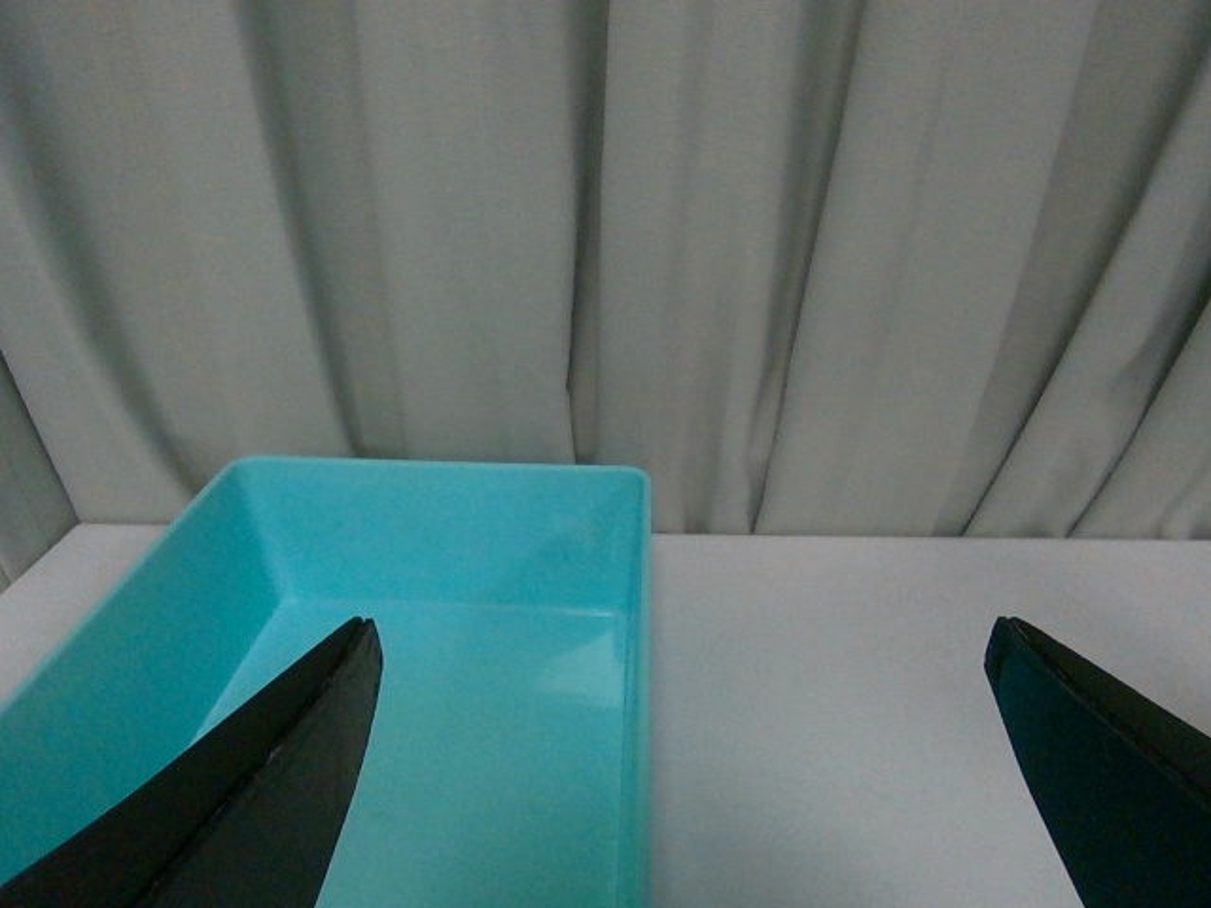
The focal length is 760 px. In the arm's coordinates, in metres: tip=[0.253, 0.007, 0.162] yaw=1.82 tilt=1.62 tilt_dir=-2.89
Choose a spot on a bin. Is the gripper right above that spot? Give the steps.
Bin: at (455, 623)
Going straight down, the gripper lands: below the image
Gap right in the image ≈ -0.095 m
Gap up in the image ≈ 0.290 m
Image right, in the arm's axes = (cos(yaw), sin(yaw)) = (cos(1.82), sin(1.82)) = (-0.247, 0.969)
Image up, in the arm's axes = (-sin(yaw), cos(yaw)) = (-0.969, -0.247)
Move = gap right * image right + gap up * image up = -0.095 * (-0.247, 0.969) + 0.290 * (-0.969, -0.247) = (-0.258, -0.164) m
Goal = tip + move = (0.253, 0.007) + (-0.258, -0.164) = (-0.005, -0.157) m
Distance to move = sqrt((-0.258)^2 + (-0.164)^2) = 0.306 m
Lined up (within 0.02 m)? 0.306 >= 0.02, so no
